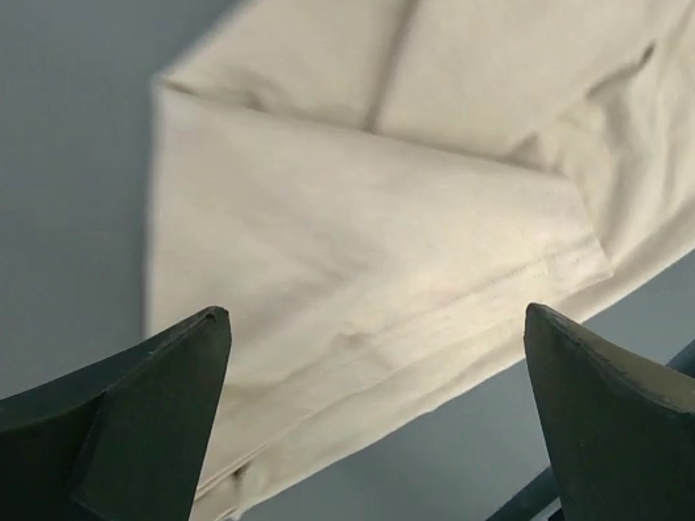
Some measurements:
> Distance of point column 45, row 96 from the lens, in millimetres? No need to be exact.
226 mm.
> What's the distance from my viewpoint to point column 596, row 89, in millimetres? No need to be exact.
213 mm.
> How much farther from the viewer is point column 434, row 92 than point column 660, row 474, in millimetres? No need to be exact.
142 mm.
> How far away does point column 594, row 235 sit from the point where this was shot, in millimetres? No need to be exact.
238 mm.
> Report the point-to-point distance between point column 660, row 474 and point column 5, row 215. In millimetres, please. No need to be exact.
275 mm.
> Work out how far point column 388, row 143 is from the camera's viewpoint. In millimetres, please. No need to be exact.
226 mm.
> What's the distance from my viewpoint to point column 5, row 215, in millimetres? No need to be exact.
247 mm.
